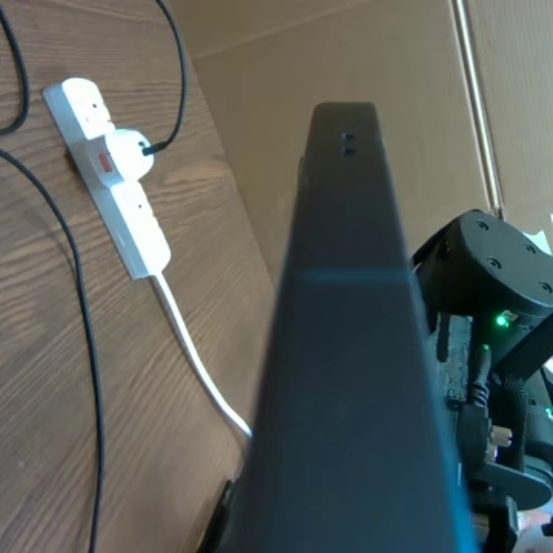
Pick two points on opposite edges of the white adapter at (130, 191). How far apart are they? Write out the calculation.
Real span: about 20.4 cm
Edge pixels: (76, 79), (166, 265)
Span in the image = sqrt((166 - 76)^2 + (265 - 79)^2) = 207 px
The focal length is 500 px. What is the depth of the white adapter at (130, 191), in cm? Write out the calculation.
Depth = focal length * real span / span in the image = 500 * 20.4 / 207 = 49.3 cm
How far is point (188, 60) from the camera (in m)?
0.825
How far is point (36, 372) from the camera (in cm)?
39.0
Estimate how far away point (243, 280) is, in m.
0.830
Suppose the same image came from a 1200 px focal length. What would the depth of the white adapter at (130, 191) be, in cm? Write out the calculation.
Depth = focal length * real span / span in the image = 1200 * 20.4 / 207 = 118.3 cm
